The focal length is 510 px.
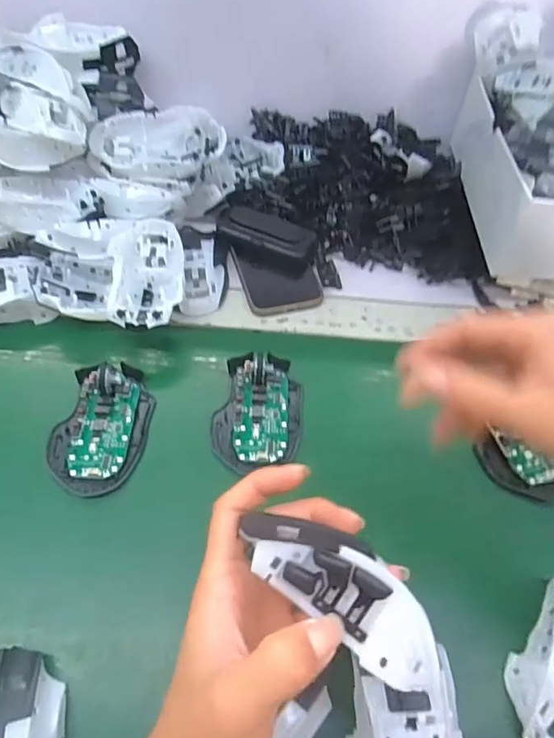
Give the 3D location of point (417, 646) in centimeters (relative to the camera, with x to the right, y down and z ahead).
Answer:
(6.1, 12.1, 22.1)

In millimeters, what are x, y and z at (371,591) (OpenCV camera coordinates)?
(40, 96, 218)

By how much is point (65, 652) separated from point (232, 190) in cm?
44.1

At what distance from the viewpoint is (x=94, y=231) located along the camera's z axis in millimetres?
467

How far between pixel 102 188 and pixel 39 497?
301 millimetres

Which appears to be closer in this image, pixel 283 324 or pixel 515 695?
pixel 515 695

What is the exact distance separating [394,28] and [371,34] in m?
0.04

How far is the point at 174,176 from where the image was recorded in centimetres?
51.4

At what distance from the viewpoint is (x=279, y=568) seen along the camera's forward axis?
222 millimetres

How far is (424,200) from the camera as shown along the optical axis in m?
0.57

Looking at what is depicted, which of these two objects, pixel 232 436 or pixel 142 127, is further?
pixel 142 127

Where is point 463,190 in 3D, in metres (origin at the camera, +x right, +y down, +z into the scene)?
(0.209, -0.201, 0.566)

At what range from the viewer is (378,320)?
512 mm

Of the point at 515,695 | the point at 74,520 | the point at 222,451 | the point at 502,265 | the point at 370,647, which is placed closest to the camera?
the point at 370,647

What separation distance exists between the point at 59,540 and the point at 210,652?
197mm

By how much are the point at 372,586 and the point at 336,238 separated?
16.78 inches

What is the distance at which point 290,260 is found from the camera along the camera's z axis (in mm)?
531

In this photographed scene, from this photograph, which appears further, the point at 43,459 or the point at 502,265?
the point at 502,265

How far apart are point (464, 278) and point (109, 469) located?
402 mm

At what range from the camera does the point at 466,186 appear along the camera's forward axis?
1.853 feet

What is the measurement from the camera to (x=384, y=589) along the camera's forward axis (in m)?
0.22

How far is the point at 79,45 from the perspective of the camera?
0.51 metres

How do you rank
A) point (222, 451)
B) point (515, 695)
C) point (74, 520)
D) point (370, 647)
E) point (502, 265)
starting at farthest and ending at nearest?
point (502, 265) > point (222, 451) > point (74, 520) > point (515, 695) > point (370, 647)
